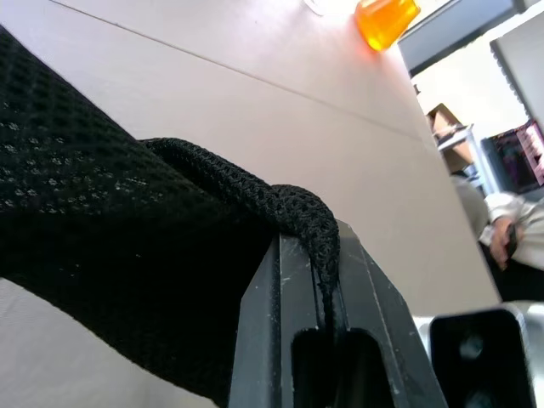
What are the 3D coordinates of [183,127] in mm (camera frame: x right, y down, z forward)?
(-61, -54, 228)

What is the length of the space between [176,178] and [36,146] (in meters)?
0.029

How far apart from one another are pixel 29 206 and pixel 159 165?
28 mm

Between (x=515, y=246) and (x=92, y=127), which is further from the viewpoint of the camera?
(x=515, y=246)

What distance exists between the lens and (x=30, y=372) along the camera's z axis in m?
0.125

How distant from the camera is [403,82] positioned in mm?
681

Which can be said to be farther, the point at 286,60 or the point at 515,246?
the point at 515,246

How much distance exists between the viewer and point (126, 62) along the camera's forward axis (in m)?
0.212

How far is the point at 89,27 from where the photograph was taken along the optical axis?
0.661ft

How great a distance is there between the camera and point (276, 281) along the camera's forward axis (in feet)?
0.220

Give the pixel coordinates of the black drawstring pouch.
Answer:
(110,255)

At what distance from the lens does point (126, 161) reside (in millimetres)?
77

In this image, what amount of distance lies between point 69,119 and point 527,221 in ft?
4.021

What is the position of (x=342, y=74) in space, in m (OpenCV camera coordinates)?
(0.097, -0.184, 0.467)

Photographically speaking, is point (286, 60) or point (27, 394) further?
point (286, 60)

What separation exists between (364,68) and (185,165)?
20.47 inches

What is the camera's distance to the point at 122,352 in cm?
9.5

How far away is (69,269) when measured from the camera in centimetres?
7.8
